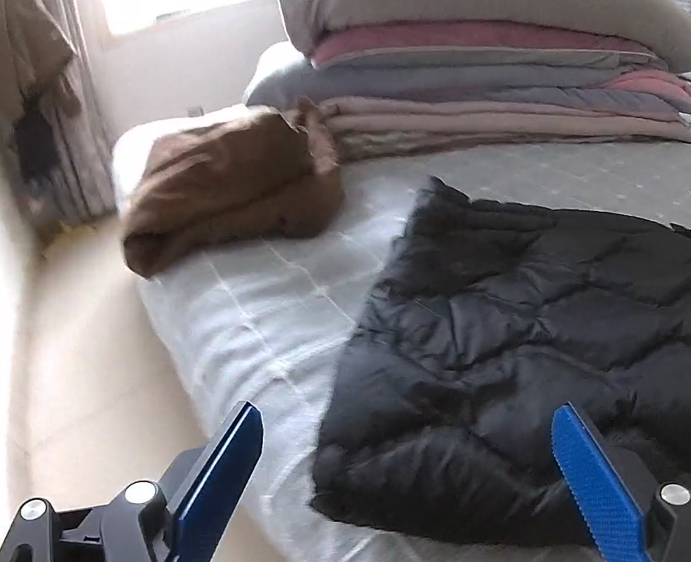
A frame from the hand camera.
[INFO] deeper object, pixel <663, 446> vs pixel <82, 199>: pixel <82, 199>
[INFO] how much farther pixel <67, 259> is than pixel <64, 486>: 955 mm
[INFO] pixel <482, 155> distance to camera: 705 mm
